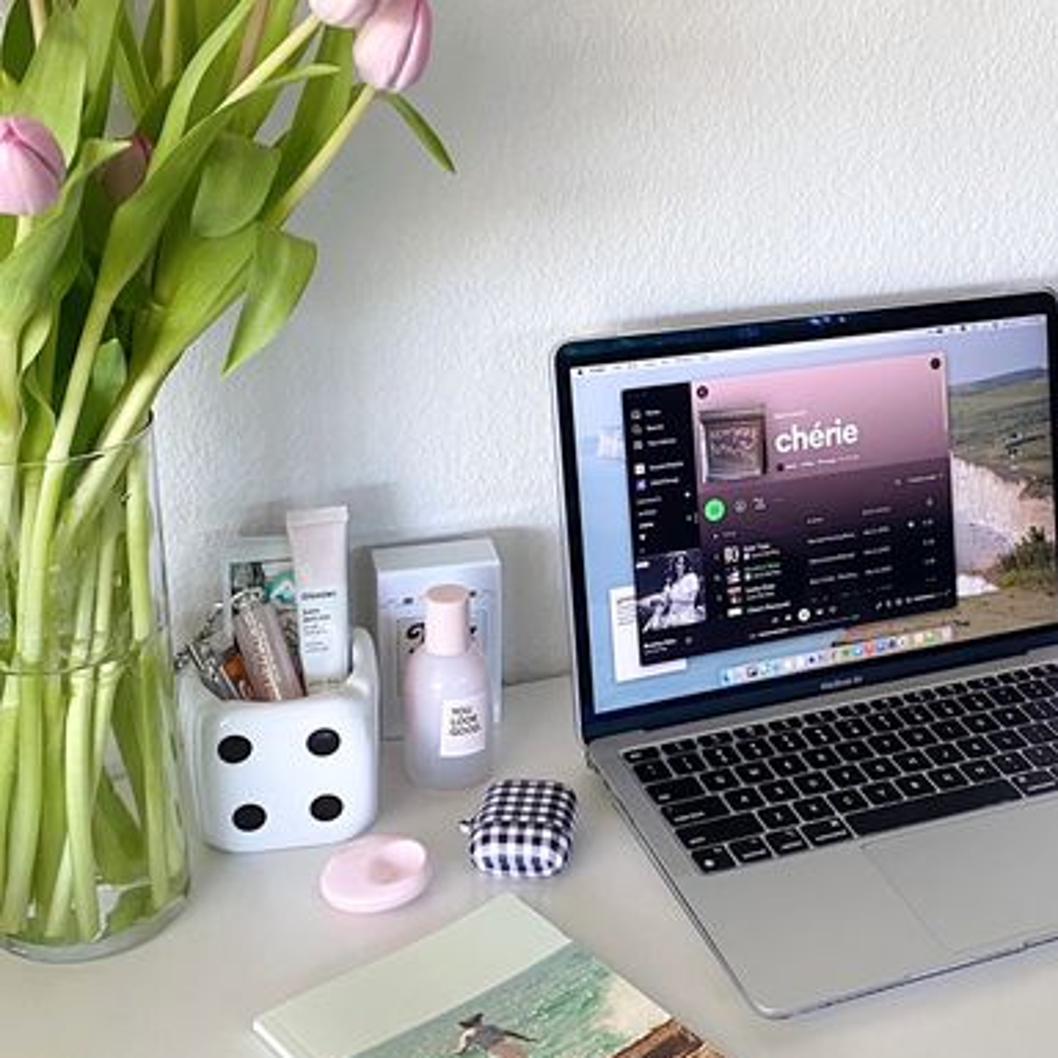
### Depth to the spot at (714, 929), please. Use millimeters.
approx. 1377mm

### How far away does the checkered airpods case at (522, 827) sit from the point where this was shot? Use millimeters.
approx. 1429mm

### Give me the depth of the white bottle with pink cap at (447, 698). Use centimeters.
approx. 148.0cm

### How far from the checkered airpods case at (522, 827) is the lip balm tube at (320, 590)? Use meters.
approx. 0.160m

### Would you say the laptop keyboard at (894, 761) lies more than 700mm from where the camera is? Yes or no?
yes

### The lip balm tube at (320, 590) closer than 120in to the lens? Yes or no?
yes

